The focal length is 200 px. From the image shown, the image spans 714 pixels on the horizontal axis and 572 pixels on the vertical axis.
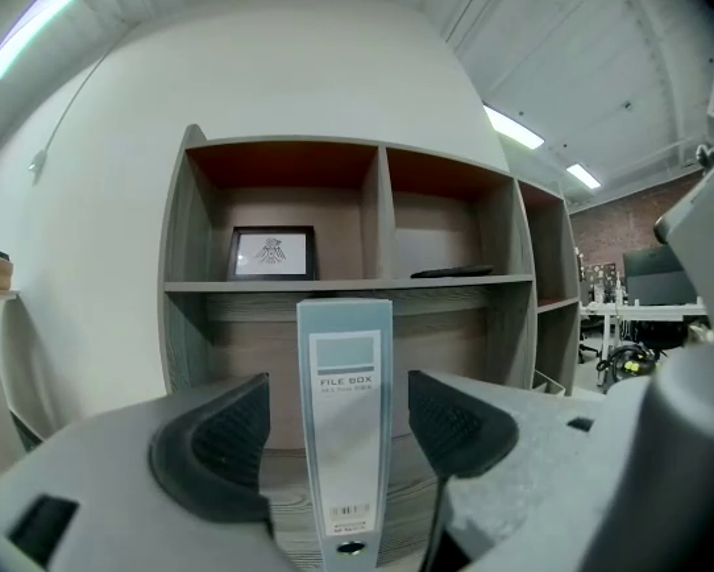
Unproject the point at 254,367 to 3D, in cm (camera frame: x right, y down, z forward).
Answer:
(-18.4, 15.1, 32.2)

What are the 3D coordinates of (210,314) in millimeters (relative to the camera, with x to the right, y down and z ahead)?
(-265, 54, 305)

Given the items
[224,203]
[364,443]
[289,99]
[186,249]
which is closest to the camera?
[364,443]

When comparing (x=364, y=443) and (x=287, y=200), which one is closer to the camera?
(x=364, y=443)

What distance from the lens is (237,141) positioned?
0.214 m

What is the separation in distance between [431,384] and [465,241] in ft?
1.505

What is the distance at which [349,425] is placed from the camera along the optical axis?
110 millimetres

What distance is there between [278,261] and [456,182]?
0.386 meters

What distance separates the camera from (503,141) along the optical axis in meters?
0.544

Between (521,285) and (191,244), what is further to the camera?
(521,285)

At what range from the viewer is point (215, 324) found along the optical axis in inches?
12.12

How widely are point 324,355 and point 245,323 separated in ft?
0.926

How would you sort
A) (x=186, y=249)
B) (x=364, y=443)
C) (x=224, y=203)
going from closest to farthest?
(x=364, y=443), (x=186, y=249), (x=224, y=203)

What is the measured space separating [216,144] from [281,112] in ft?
0.891

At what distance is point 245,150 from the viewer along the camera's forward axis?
234mm

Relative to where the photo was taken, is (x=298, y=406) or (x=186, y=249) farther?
(x=298, y=406)

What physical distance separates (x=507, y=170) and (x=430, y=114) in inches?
12.56

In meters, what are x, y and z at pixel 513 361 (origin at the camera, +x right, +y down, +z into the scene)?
(0.336, 0.162, 0.359)

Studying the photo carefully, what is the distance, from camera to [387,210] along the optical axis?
0.848ft

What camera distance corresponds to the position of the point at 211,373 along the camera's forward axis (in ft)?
0.942

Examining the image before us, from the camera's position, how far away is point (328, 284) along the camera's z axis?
0.238m

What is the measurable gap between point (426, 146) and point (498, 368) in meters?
0.572

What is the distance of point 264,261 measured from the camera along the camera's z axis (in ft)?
1.031
